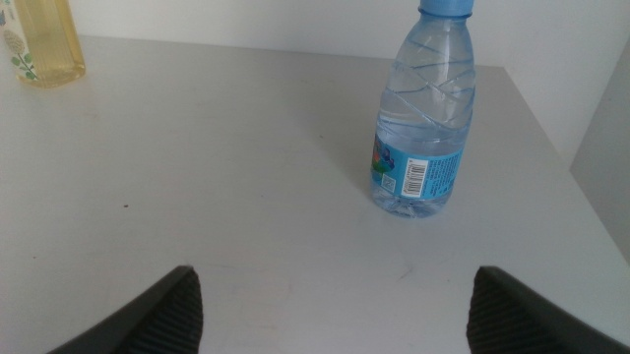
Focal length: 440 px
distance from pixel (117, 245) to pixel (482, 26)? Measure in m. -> ~0.498 m
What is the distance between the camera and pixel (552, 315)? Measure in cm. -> ~8.8 cm
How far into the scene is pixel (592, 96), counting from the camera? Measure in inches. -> ~23.5 in
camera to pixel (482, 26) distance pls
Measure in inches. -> ~22.3 in
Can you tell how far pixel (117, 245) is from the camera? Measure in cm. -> ~31.0 cm
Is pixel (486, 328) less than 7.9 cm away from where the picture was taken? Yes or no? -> No
